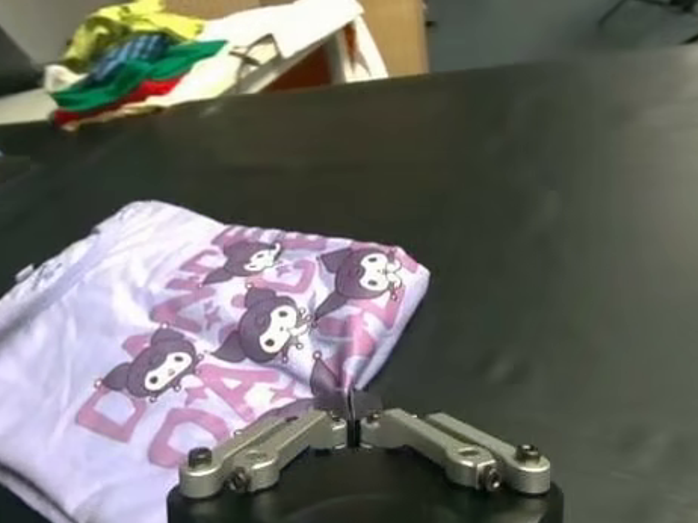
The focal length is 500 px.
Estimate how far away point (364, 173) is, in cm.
41.1
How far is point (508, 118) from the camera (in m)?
0.41
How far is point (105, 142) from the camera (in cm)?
71.3
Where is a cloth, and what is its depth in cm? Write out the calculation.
Pixel: (191, 321)
Edges: (7, 484), (304, 235)
Size in the image = sqrt((304 - 7)**2 + (484 - 235)**2) = 388 px
Actual size ~ 20.6 cm
Depth = focal length * actual size / size in the image = 500 * 20.6 / 388 = 26.5 cm
